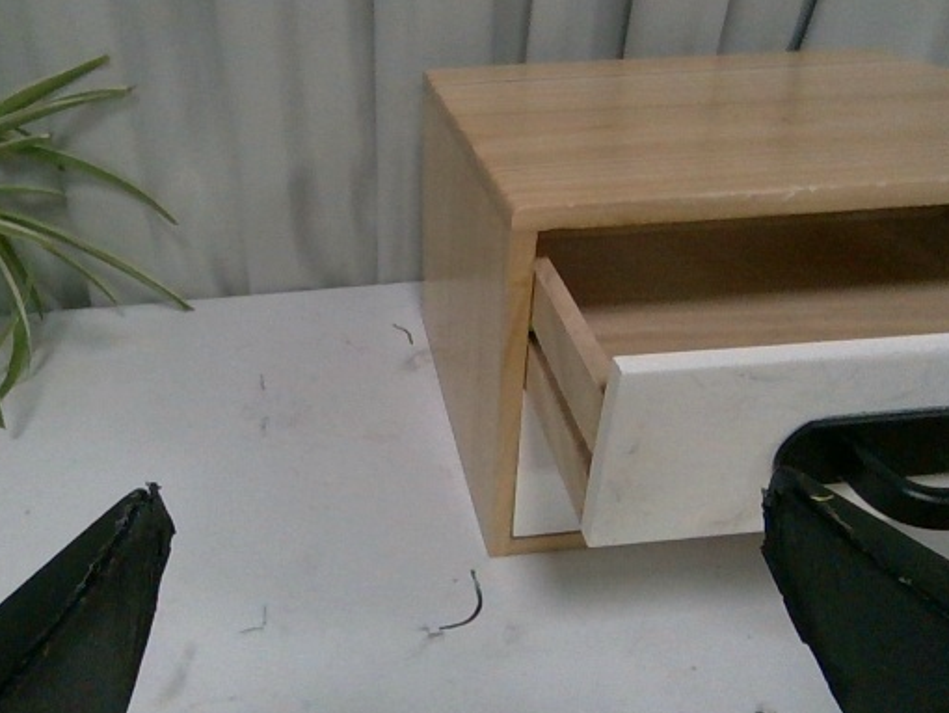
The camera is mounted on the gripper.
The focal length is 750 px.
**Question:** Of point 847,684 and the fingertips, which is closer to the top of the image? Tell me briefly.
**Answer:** The fingertips are closer to the top edge than point 847,684.

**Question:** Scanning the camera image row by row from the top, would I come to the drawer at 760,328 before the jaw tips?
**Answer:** Yes.

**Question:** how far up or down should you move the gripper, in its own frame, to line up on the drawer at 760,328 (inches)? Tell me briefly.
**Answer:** Shift 4.9 inches down.

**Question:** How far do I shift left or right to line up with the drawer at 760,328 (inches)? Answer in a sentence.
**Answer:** The sideways correction needed to align the end effector with the drawer at 760,328 is 7.4 inches right.

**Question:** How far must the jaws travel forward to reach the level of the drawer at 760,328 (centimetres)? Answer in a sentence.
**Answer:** Depth-wise, along the approach, the drawer at 760,328 lies in front of the fingers by 24.7 centimetres.

